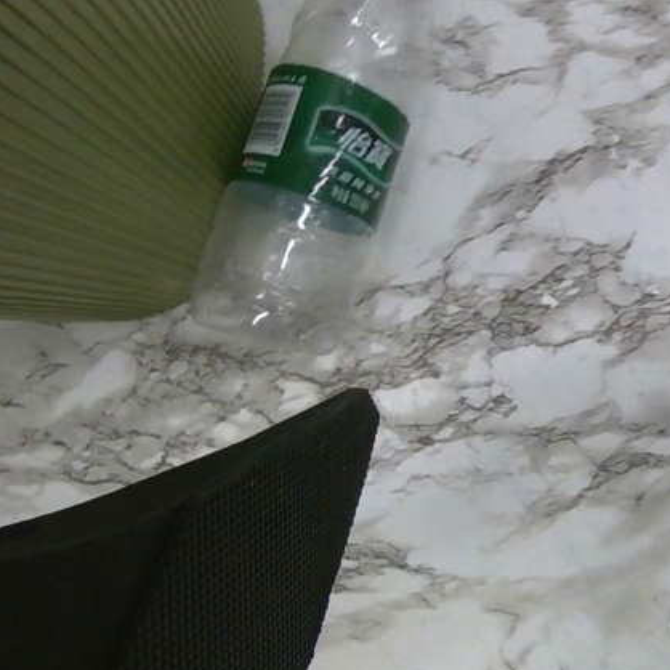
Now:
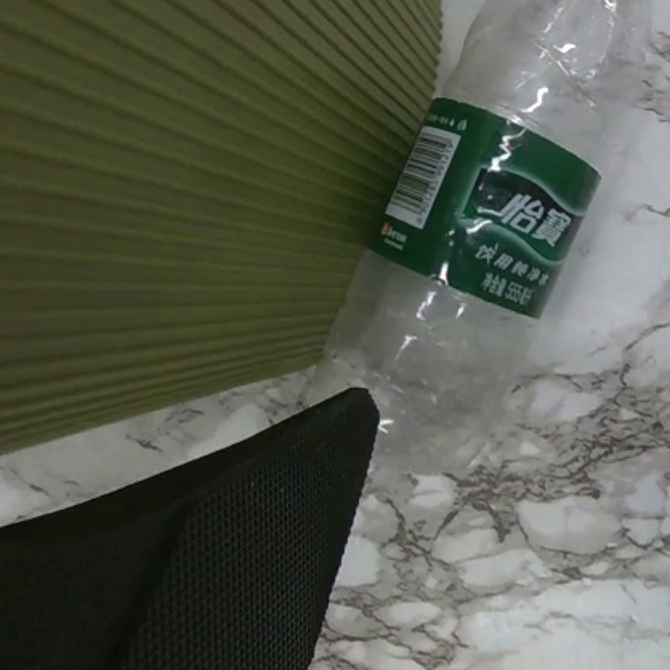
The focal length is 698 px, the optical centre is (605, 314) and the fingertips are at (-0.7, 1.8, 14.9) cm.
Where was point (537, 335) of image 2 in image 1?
[373, 255]
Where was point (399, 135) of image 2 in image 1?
[242, 101]
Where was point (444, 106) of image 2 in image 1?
[285, 69]
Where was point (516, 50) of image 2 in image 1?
[339, 25]
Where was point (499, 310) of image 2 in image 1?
[344, 215]
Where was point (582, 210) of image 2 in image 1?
[399, 146]
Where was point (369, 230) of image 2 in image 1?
[227, 169]
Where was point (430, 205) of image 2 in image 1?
[283, 139]
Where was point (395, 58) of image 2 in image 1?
[233, 42]
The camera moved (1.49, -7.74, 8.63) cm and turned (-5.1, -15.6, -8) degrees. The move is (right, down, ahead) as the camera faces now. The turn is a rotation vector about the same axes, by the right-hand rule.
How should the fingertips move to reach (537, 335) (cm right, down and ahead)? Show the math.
In image 1: (373, 255)
Lens distortion: small
Without the rotation = (373, 255) rotated by (5.1, 15.6, 8) degrees = (583, 178)
Parallax in y = 178 - 335 = -157 px
Pixels from centre = 178 - 314 = -136 px
Depth = (focal length * move down - pixels from centre * move ahead) / parallax = (698 * (-7.74) - (-136) * 8.63) / (-157) = (-5402.52 - (-1173.68)) / (-157) = -4228.84 / (-157) = 26.9 cm
Right of the camera = (x - centre x) * depth / focal length = (537 - 605) * 26.9 / 698 = -2.6 cm
Down from the camera = (y - centre y) * depth / focal length = (335 - 314) * 26.9 / 698 = 0.8 cm
From the fingertips = (right, down, depth) - fingertips = (-2.6, 0.8, 26.9) - (-0.7, 1.8, 14.9) = (-1.9, -1.0, 12.0) cm
Between the fingers? no
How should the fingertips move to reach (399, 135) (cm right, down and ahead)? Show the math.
In image 1: (242, 101)
Lens distortion: small
Without the rotation = (242, 101) rotated by (5.1, 15.6, 8) degrees = (484, 20)
Parallax in y = 20 - 135 = -115 px
Pixels from centre = 20 - 314 = -294 px
Depth = (focal length * move down - pixels from centre * move ahead) / parallax = (698 * (-7.74) - (-294) * 8.63) / (-115) = (-5402.52 - (-2537.22)) / (-115) = -2865.3 / (-115) = 24.9 cm
Right of the camera = (x - centre x) * depth / focal length = (399 - 605) * 24.9 / 698 = -7.3 cm
Down from the camera = (y - centre y) * depth / focal length = (135 - 314) * 24.9 / 698 = -6.4 cm
From the fingertips = (right, down, depth) - fingertips = (-7.3, -6.4, 24.9) - (-0.7, 1.8, 14.9) = (-6.6, -8.2, 10.0) cm
Between the fingers? no
